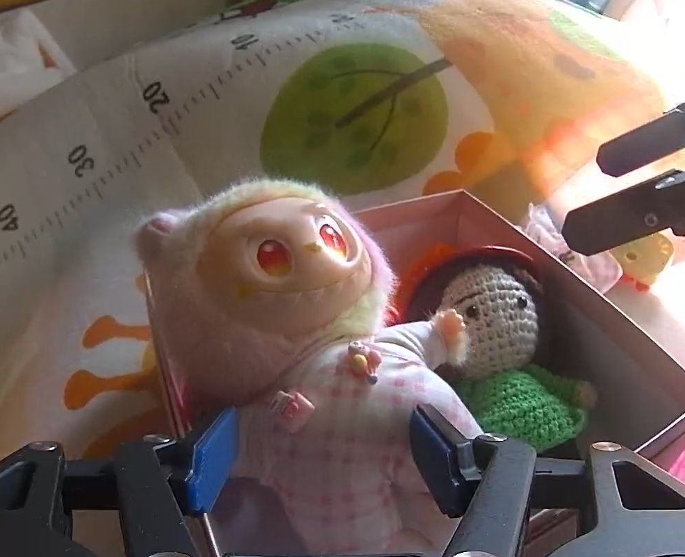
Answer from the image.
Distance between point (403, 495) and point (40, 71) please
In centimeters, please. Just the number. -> 88.1
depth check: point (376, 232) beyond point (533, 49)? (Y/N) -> N.
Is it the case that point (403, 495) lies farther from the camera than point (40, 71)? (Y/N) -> N.
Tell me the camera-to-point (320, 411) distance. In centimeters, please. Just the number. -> 16.0
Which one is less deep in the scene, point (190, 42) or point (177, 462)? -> point (177, 462)
